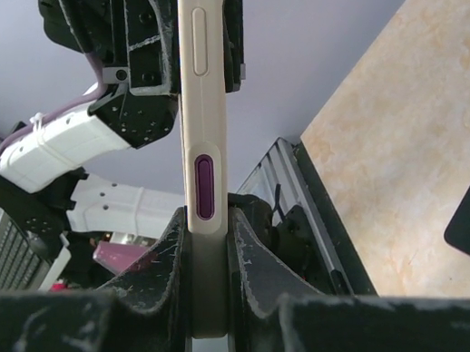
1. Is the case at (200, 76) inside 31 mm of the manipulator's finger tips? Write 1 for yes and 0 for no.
0
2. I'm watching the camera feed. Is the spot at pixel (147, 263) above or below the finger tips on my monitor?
below
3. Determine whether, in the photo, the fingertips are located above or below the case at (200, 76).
below
